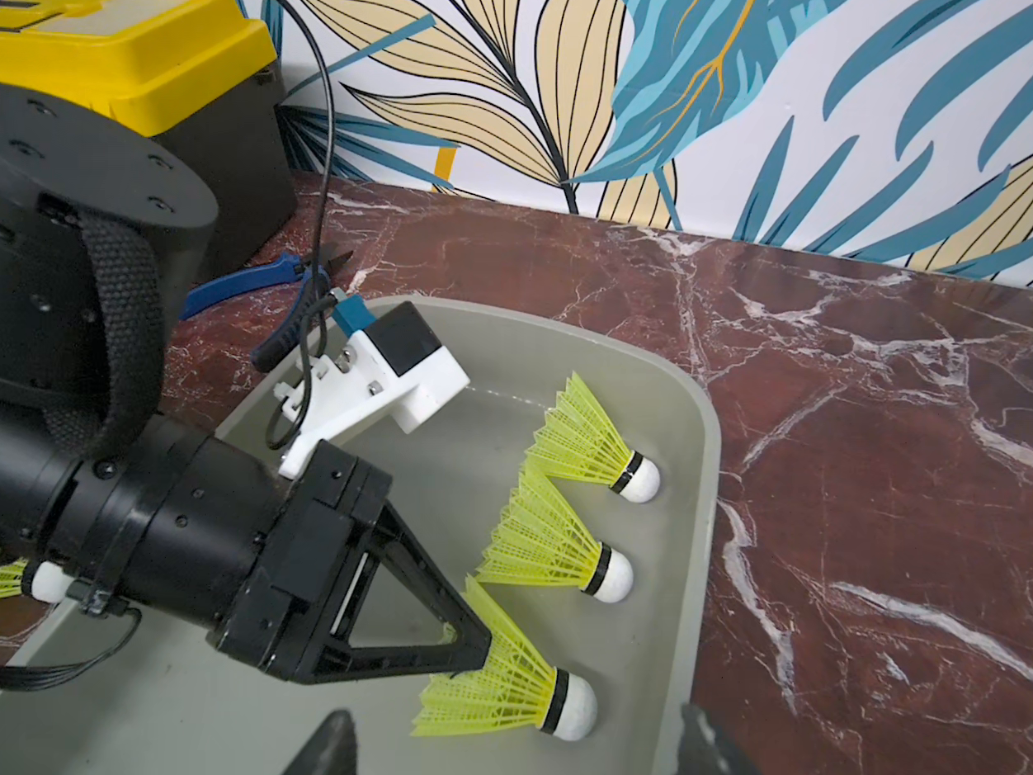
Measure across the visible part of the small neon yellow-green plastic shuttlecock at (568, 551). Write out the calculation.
Physical size ≈ 7.5 cm
Edge pixels: (500, 520), (632, 581)
Size in pixels = √((632 - 500)² + (581 - 520)²) = 145 px
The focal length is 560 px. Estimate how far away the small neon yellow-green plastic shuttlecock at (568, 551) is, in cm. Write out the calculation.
Distance from the camera = focal length × physical size / size in pixels = 560 × 7.5 / 145 = 29.0 cm
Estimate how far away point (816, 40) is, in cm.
44.5
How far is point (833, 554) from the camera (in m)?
0.320
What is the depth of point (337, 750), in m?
0.084
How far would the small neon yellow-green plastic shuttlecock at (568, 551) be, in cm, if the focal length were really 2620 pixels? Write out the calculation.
Distance from the camera = focal length × physical size / size in pixels = 2620 × 7.5 / 145 = 135.5 cm
